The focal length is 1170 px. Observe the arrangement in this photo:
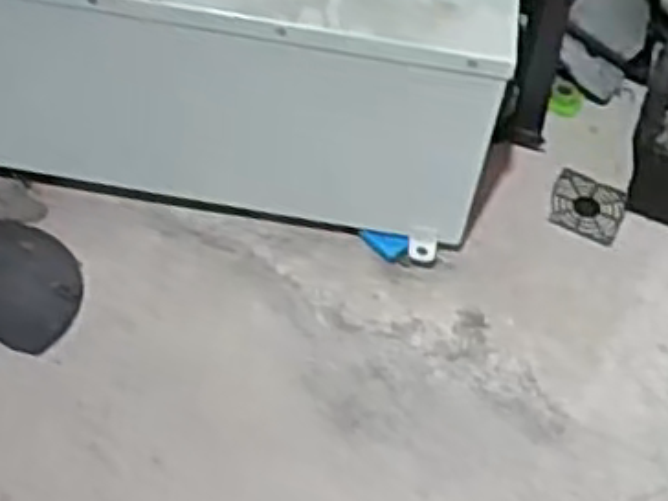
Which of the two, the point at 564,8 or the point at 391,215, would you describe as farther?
the point at 564,8

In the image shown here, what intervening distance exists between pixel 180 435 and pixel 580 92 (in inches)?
18.46

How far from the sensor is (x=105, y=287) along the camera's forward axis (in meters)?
0.891

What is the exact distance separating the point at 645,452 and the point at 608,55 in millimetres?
380

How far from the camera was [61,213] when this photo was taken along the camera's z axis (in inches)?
36.57

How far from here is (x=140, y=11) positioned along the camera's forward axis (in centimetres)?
77.0

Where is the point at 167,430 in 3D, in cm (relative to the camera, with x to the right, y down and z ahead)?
(-11.5, 12.4, 81.0)

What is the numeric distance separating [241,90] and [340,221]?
0.141 m

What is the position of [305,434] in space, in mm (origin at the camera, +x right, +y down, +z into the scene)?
(-20, 126, 807)

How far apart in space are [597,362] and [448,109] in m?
0.224

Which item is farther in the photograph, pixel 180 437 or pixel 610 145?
pixel 610 145

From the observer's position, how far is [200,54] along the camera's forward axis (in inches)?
30.92

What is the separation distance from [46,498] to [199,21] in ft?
1.095

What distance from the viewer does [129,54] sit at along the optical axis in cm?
79.7

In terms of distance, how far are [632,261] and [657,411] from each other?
0.447 ft

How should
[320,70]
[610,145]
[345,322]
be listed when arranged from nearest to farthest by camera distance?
[320,70], [345,322], [610,145]

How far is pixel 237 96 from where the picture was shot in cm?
81.8

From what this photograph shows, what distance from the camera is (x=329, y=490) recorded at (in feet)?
2.559

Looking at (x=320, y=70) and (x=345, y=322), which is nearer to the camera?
(x=320, y=70)

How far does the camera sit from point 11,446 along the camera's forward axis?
807 millimetres

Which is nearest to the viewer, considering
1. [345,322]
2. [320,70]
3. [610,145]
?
[320,70]

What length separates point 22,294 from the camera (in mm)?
882

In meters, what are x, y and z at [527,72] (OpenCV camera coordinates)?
(0.167, -0.154, 1.009)
